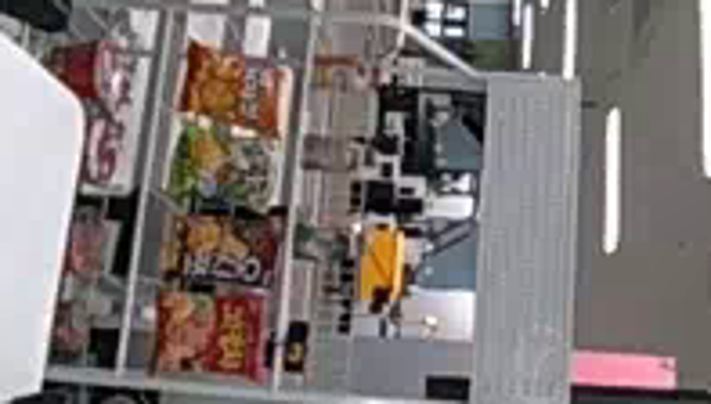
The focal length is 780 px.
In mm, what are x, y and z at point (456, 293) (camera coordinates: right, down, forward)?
(692, 629, 5320)

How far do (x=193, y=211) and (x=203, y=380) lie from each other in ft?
1.18

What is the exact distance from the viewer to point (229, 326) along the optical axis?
5.076 feet

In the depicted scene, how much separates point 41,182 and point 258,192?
0.90m

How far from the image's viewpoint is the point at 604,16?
20.093ft

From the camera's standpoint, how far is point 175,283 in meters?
1.54

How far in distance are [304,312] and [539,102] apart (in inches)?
25.31

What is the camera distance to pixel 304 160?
141.8cm

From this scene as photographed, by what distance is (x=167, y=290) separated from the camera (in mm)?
1515

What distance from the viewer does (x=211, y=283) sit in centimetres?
155.8

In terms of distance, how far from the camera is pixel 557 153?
157.3cm

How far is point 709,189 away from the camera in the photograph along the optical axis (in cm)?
426.0

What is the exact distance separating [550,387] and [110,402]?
1349 mm

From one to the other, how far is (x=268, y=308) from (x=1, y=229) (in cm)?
96.4

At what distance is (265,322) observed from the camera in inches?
61.76

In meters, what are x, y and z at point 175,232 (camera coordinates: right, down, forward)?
(-0.352, 0.061, 1.543)

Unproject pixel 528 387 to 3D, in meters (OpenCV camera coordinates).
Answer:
(0.335, 0.360, 1.498)
